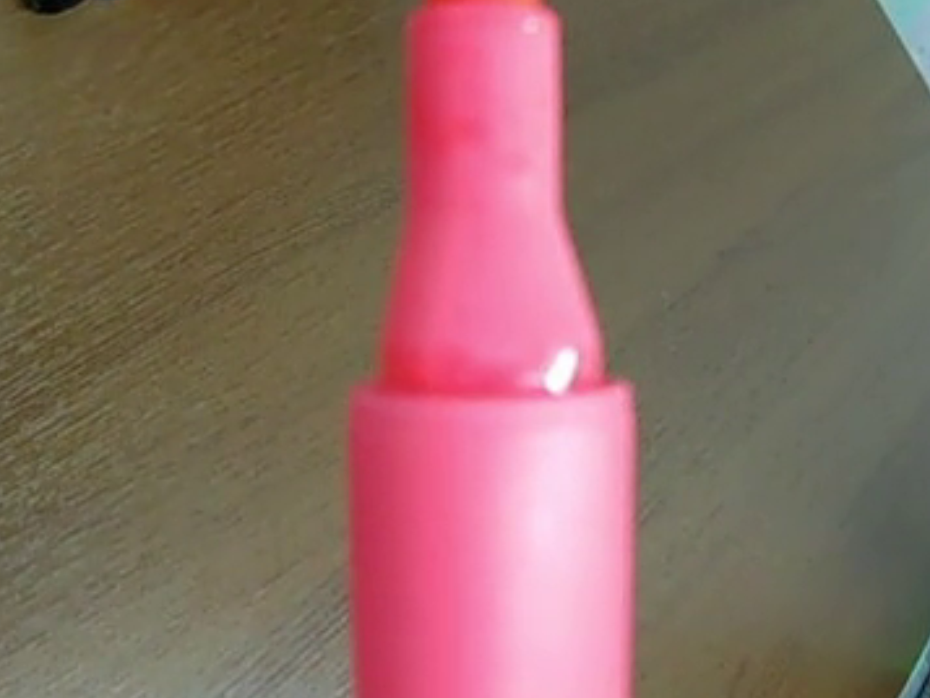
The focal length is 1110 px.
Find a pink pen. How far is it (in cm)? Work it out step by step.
Pixel: (488, 436)
Edges: (352, 455), (634, 455)
Size in the image = 634 - 352 = 282 px
Physical size ~ 1.4 cm
Depth = focal length * physical size / size in the image = 1110 * 1.4 / 282 = 5.5 cm
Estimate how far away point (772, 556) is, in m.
0.327
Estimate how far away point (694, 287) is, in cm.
34.9
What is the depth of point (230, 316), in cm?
24.1
